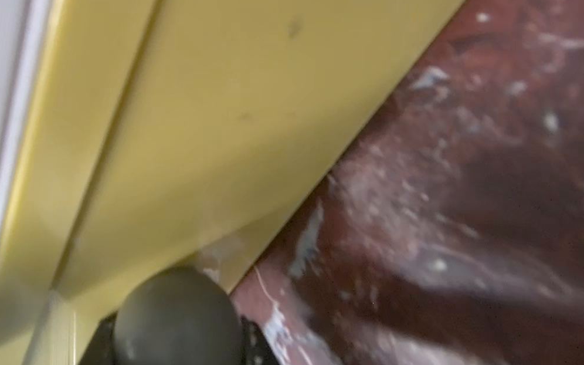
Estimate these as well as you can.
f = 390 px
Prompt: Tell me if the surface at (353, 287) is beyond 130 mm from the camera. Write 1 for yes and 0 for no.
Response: 0

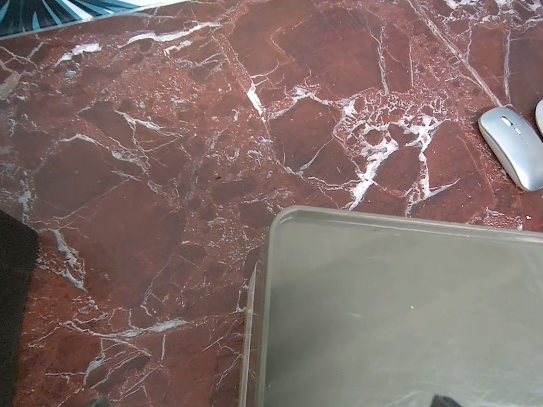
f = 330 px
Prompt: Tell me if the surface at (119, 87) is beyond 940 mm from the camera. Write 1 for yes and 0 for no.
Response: 0

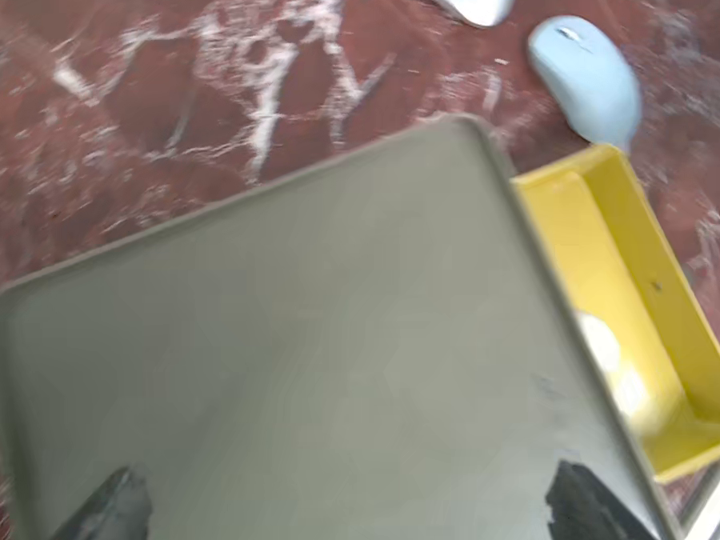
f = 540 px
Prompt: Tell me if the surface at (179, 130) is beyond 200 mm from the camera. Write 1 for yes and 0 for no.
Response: 1

